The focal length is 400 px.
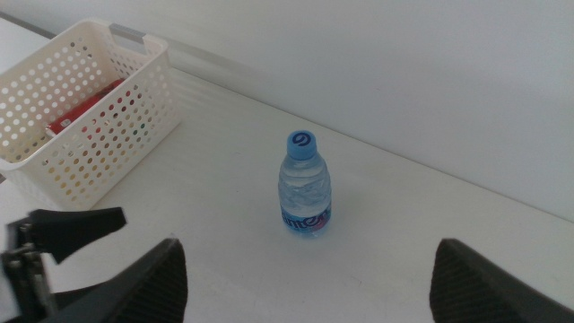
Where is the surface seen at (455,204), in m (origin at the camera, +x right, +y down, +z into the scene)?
(0.238, 0.055, 0.556)

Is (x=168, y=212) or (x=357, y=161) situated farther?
(x=357, y=161)

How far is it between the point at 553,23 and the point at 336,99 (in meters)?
0.292

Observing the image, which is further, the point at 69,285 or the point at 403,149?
the point at 403,149

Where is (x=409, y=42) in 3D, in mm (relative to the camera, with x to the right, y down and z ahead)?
(154, -145, 488)

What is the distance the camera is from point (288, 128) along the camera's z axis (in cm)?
67.0

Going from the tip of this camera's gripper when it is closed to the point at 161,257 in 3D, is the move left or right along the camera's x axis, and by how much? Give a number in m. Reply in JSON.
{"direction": "left", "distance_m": 0.037}

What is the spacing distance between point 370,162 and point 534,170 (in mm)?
210

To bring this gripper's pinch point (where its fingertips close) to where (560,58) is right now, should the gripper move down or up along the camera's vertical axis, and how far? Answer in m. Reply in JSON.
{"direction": "up", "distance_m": 0.138}

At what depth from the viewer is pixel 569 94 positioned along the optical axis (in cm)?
43.3

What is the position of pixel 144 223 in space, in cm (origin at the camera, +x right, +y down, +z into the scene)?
(-18.9, 8.4, 56.4)

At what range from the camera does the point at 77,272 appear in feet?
1.710

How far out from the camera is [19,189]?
61.2 cm

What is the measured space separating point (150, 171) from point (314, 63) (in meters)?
0.299

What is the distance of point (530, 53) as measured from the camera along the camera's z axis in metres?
0.423

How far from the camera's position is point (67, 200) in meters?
0.531

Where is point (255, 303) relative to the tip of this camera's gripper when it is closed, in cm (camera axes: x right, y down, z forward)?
(-3.8, 13.4, 36.4)

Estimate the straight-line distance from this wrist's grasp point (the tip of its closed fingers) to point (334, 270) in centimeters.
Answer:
40.3

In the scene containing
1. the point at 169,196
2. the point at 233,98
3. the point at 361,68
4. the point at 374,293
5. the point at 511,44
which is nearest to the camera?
the point at 511,44

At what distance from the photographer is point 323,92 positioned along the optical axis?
0.625 meters

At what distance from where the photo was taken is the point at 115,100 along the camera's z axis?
1.753 feet

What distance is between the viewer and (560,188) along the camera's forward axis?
1.711ft

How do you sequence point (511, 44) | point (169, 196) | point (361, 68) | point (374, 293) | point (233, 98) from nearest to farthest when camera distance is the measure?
point (511, 44), point (374, 293), point (361, 68), point (169, 196), point (233, 98)

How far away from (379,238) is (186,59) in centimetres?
47.7

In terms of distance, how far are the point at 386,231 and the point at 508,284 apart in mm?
461

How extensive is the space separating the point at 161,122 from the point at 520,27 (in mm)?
498

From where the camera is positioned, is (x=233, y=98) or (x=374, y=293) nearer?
(x=374, y=293)
